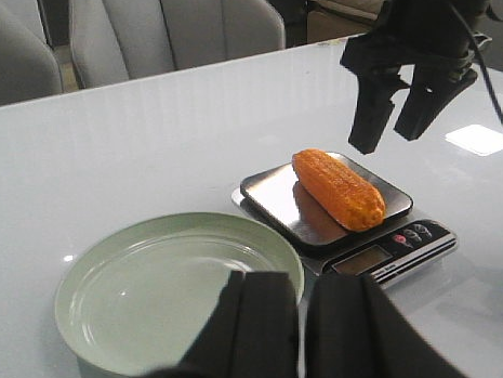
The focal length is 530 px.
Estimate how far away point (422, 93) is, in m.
0.436
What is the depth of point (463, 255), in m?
0.523
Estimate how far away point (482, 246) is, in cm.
53.5
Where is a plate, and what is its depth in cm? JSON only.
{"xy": [136, 298], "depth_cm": 44.9}
